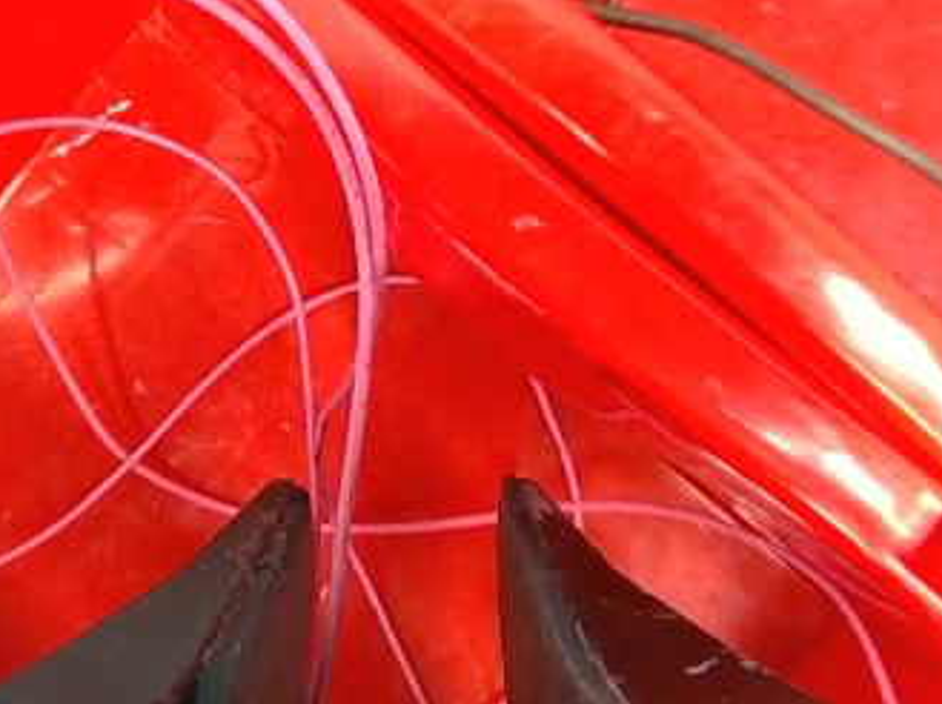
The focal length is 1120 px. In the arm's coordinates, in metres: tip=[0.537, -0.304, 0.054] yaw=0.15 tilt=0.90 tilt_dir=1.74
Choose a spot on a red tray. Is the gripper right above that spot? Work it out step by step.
Red tray: pixel (783, 341)
Going straight down, the gripper lands at: (407, 492)
Gap right in the picture ≈ 0.035 m
Gap up in the picture ≈ 0.020 m
Picture right, in the arm's axes = (cos(yaw), sin(yaw)) = (cos(0.15), sin(0.15)) = (0.989, 0.149)
Picture up, in the arm's axes = (-sin(yaw), cos(yaw)) = (-0.149, 0.989)
Move = gap right × picture right + gap up × picture up = 0.035 × (0.989, 0.149) + 0.020 × (-0.149, 0.989) = (0.032, 0.025) m
Goal = tip + move = (0.537, -0.304) + (0.032, 0.025) = (0.569, -0.279) m
Length of the move = √(0.032² + 0.025²) = 0.041 m
Lined up (within 0.02 m)? 0.041 ≥ 0.02, so no
